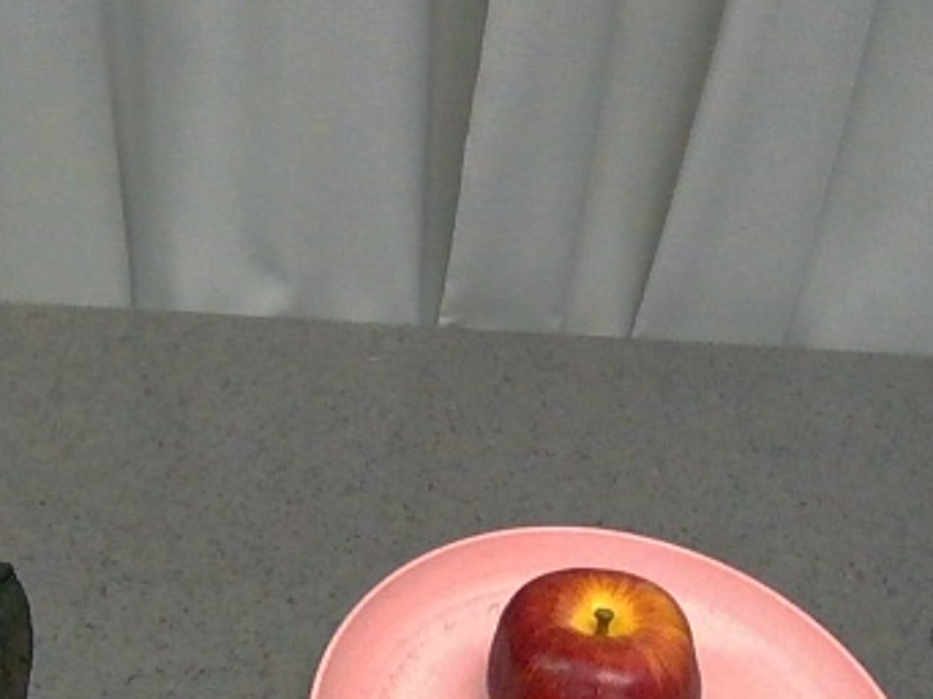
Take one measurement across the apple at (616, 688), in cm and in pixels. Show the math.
Actual size ≈ 7.3 cm
Edge pixels: (486, 688), (699, 688)
Size in pixels = 699 - 486 = 213 px
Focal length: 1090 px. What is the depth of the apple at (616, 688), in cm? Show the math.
Depth = focal length × actual size / size in pixels = 1090 × 7.3 / 213 = 37.4 cm
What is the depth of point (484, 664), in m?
0.450
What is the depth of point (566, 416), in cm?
62.8
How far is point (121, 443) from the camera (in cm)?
58.4
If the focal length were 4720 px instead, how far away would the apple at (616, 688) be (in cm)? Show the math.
Depth = focal length × actual size / size in pixels = 4720 × 7.3 / 213 = 161.8 cm
